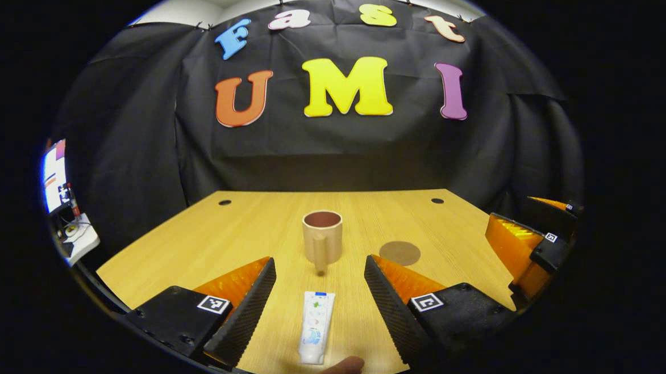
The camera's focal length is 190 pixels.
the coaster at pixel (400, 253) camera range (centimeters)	31.7
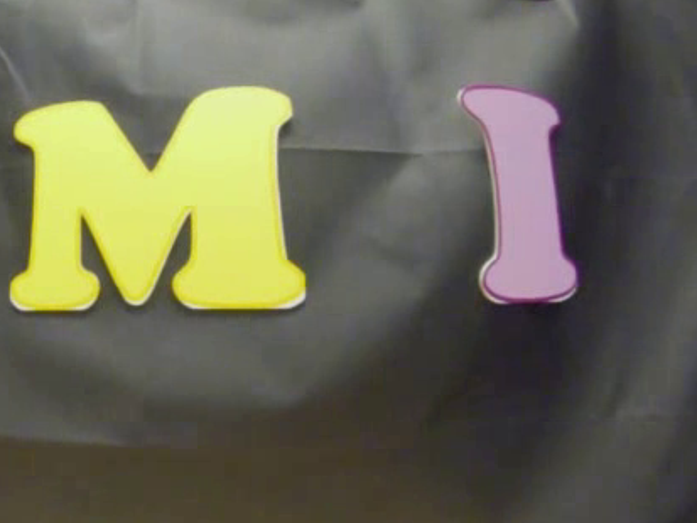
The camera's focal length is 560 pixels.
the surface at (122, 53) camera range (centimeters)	70.2
